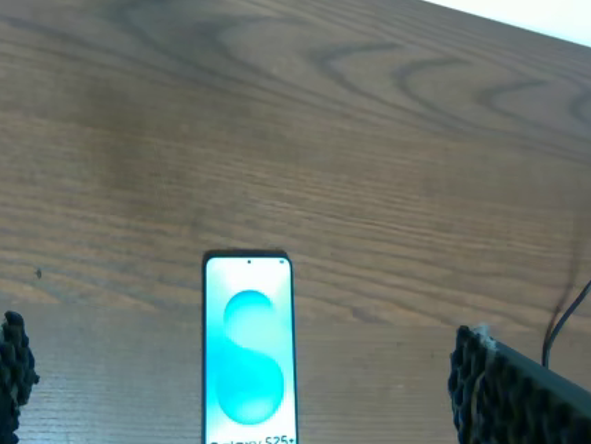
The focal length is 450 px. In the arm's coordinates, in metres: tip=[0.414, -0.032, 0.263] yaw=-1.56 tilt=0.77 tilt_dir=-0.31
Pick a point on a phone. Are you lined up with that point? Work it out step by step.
Phone: pixel (250, 364)
Where the gripper would land, going straight down: (143, 329)
Error right in the picture ~ 0.082 m
Error up in the picture ~ -0.027 m
Picture right, in the arm's axes = (cos(yaw), sin(yaw)) = (cos(-1.56), sin(-1.56)) = (0.011, -1.000)
Picture up, in the arm's axes = (-sin(yaw), cos(yaw)) = (1.000, 0.011)
Move = error right * picture right + error up * picture up = 0.082 * (0.011, -1.000) + (-0.027) * (1.000, 0.011) = (-0.026, -0.082) m
Target = tip + move = (0.414, -0.032) + (-0.026, -0.082) = (0.388, -0.114) m
Distance to move = sqrt((-0.026)**2 + (-0.082)**2) = 0.086 m
Lined up (within 0.02 m)? 0.086 >= 0.02, so no
